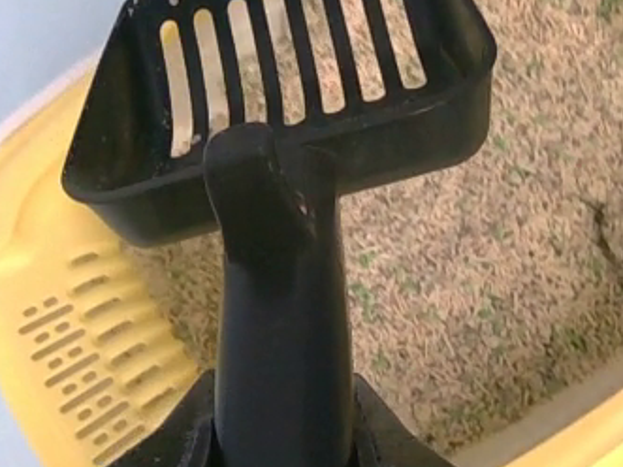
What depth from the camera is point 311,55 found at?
0.680 feet

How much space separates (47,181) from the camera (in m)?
0.32

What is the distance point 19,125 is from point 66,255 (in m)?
0.08

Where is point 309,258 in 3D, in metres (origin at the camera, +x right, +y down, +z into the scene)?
(0.000, 0.005, 0.128)

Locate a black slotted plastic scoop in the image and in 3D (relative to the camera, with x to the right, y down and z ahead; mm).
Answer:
(285, 46), at (-8, -55, 222)

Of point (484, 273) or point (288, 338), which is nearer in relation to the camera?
point (288, 338)

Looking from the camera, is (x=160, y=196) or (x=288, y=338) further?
(x=160, y=196)

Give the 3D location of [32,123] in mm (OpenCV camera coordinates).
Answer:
(-133, -52, 352)

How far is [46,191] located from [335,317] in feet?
0.77

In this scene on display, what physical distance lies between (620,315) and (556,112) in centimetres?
10.5

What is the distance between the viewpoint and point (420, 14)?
0.657 feet

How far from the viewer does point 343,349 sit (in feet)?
0.39

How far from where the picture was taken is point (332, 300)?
0.12m

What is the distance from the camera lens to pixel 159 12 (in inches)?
9.12

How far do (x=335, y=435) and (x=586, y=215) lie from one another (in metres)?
0.30

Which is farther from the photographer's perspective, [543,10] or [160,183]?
[543,10]

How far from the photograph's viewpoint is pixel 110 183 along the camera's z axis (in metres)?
0.18

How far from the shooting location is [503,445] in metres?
0.35
